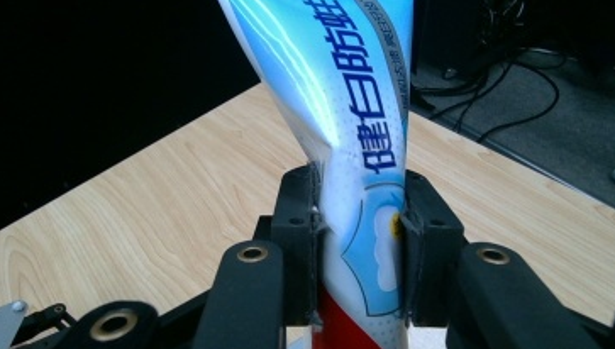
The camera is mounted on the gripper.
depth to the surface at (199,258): 0.363 metres
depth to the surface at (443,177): 0.391 metres
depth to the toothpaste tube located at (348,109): 0.085 metres
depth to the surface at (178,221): 0.400 metres
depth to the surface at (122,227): 0.406 metres
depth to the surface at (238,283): 0.063 metres
